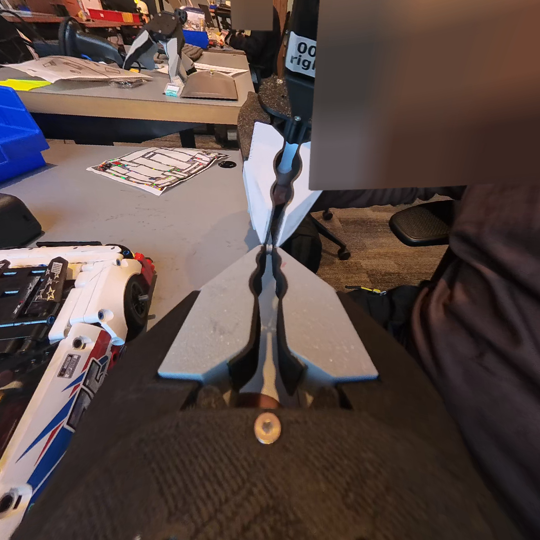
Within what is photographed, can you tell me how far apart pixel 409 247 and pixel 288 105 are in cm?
149.2

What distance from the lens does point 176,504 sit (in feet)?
0.131

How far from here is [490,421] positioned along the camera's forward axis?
177 mm

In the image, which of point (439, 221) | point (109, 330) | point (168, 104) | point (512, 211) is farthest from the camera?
point (168, 104)

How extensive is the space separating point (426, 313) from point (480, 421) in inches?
4.23

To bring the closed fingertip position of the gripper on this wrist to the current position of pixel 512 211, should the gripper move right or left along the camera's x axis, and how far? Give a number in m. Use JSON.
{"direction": "right", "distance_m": 0.218}

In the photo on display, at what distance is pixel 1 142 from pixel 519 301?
62.5cm

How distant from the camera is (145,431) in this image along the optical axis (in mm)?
49

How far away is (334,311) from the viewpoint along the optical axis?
85 mm

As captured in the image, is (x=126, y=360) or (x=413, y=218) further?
(x=413, y=218)

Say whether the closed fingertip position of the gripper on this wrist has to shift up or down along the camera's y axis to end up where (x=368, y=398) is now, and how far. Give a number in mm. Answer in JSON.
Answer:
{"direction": "down", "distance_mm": 48}

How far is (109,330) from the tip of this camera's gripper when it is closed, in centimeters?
11.4

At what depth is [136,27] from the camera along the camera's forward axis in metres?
3.823

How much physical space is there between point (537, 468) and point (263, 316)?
0.707 feet

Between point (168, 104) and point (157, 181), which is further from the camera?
point (168, 104)

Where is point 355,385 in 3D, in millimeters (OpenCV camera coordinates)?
(23, 32, 62)

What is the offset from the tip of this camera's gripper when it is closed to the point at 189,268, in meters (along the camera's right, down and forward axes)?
(-0.087, 0.014, 0.092)

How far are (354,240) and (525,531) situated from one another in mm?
1362

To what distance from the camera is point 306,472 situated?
0.044 m

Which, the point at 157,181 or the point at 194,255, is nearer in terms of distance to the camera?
the point at 194,255

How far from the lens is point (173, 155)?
0.441 meters

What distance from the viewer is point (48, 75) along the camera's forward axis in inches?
16.04

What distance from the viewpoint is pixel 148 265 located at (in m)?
0.211

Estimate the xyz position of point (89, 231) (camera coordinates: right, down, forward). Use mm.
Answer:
(-218, -46, 274)

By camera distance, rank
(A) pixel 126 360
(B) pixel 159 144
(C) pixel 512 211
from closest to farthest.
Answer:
(A) pixel 126 360 < (C) pixel 512 211 < (B) pixel 159 144

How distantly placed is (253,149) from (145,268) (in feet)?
0.456

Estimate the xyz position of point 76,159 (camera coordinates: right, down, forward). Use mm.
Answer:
(-349, -200, 409)
